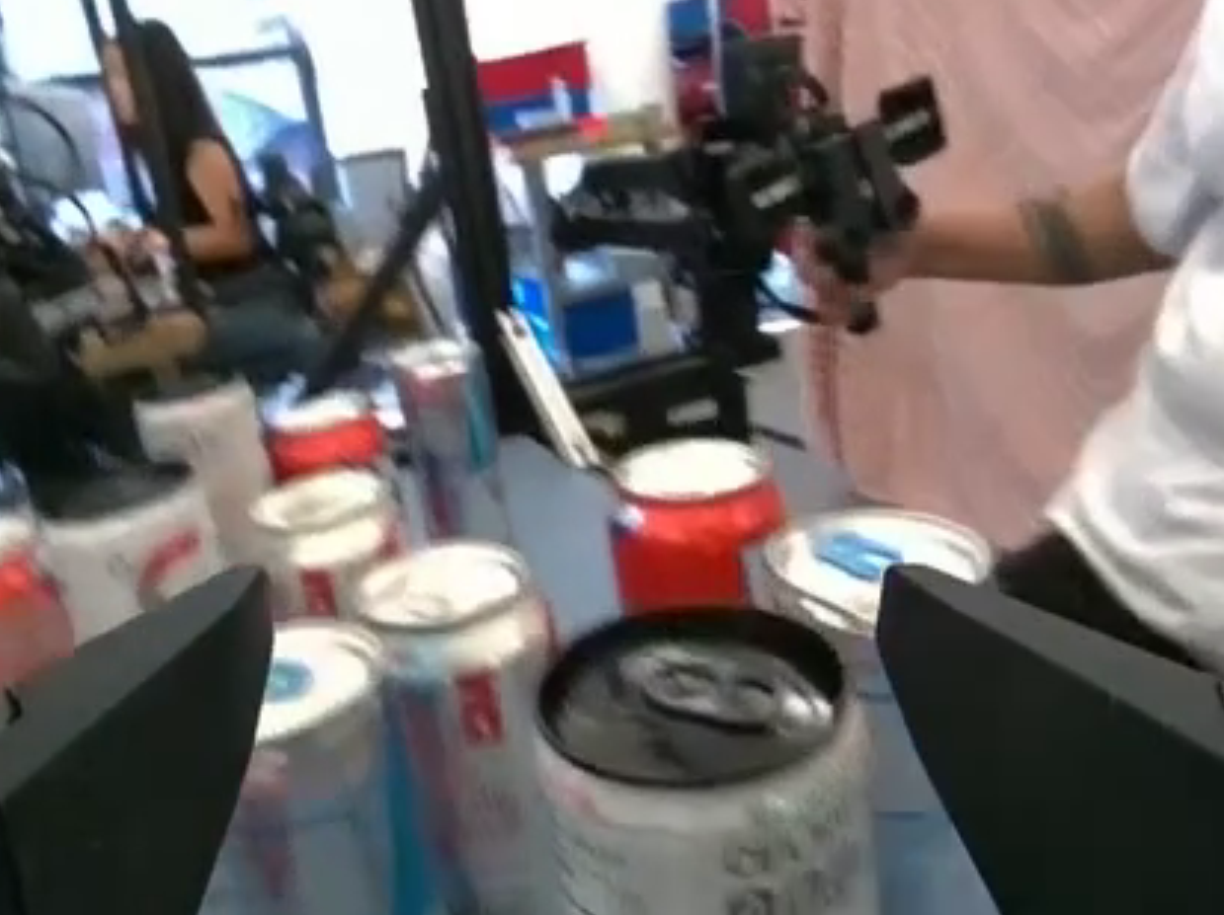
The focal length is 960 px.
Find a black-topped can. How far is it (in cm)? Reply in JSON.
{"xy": [703, 753], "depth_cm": 15.5}
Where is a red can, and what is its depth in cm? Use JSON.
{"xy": [697, 493], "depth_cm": 34.8}
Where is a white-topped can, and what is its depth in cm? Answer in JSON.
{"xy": [454, 608], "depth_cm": 28.6}
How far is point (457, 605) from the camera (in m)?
0.288
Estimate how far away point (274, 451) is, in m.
0.533
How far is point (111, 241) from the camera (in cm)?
59.7
